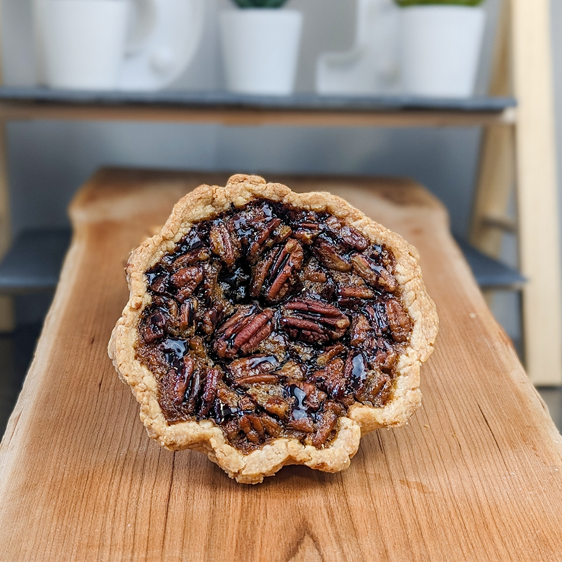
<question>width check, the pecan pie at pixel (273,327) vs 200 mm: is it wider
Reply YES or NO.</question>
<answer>NO</answer>
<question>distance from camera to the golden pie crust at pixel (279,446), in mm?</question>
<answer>About 366 mm</answer>
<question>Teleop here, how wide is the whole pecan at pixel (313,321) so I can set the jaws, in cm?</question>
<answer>About 1.8 cm</answer>
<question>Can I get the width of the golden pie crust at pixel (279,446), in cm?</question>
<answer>About 11.5 cm</answer>
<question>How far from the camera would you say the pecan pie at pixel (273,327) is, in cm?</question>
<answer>About 39.4 cm</answer>
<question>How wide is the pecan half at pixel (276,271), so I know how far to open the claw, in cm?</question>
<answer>About 1.3 cm</answer>
